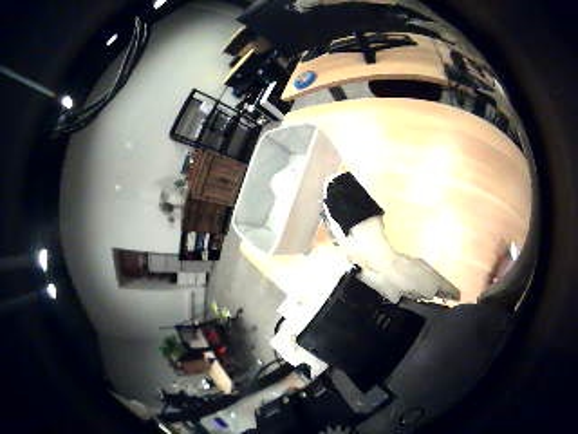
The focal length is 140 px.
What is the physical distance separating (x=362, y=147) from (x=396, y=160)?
110mm

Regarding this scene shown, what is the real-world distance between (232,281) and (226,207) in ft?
4.407

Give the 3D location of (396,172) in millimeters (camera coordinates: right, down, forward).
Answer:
(281, -104, 283)

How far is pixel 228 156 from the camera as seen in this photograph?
85.16 inches

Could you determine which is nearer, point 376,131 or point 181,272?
point 376,131

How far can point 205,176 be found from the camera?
6.249ft

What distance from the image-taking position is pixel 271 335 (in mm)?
1367

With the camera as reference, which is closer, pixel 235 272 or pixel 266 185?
pixel 266 185

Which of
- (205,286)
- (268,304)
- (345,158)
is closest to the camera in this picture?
(345,158)

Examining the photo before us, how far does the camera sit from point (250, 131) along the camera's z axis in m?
2.539

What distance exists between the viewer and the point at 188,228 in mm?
1981

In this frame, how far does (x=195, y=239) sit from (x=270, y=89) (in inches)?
110.25

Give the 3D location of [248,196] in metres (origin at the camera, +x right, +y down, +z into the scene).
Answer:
(-0.139, -0.059, 0.467)

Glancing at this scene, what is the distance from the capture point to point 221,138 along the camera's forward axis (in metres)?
2.150

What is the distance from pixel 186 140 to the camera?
63.91 inches

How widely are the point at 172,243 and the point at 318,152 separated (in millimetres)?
2812

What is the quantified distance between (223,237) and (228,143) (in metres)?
1.791

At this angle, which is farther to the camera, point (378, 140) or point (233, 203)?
point (233, 203)

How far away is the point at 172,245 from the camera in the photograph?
1962mm

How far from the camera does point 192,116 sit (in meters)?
1.708

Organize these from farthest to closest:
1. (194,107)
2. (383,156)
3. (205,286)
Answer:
(205,286) > (194,107) > (383,156)

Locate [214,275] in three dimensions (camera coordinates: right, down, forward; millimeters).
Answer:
(-1662, 1419, 2668)

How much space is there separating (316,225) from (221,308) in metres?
3.109
